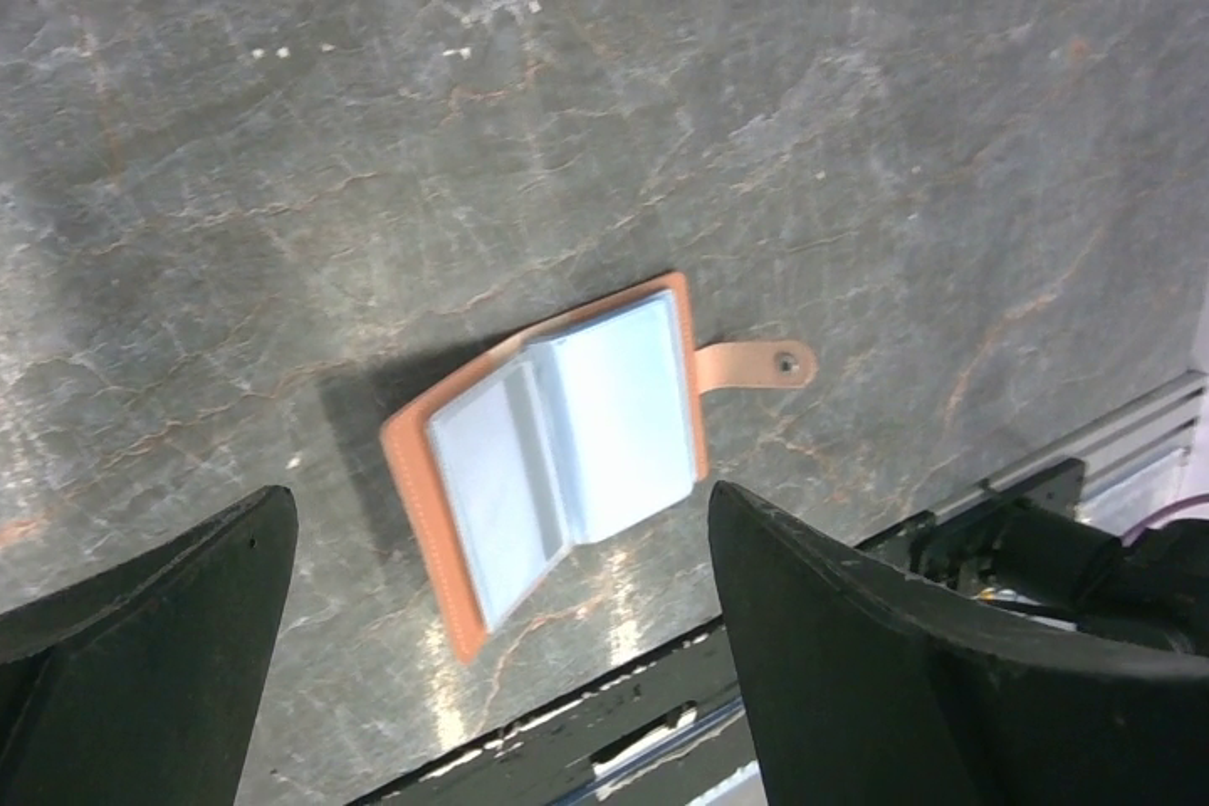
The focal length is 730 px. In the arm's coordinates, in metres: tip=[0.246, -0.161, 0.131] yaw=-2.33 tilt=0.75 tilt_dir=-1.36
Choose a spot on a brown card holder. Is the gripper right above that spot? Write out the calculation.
Brown card holder: at (751, 365)
Spot straight below the gripper: (336, 372)
Gap right in the picture ≈ 0.181 m
Gap up in the picture ≈ -0.014 m
Picture right, in the arm's axes = (cos(yaw), sin(yaw)) = (cos(-2.33), sin(-2.33)) = (-0.688, -0.725)
Picture up, in the arm's axes = (-sin(yaw), cos(yaw)) = (0.725, -0.688)
Move = gap right · picture right + gap up · picture up = 0.181 · (-0.688, -0.725) + (-0.014) · (0.725, -0.688) = (-0.135, -0.122) m
Goal = tip + move = (0.246, -0.161) + (-0.135, -0.122) = (0.111, -0.283) m
Length of the move = √((-0.135)² + (-0.122)²) = 0.182 m
Lined up (within 0.02 m)? 0.182 ≥ 0.02, so no
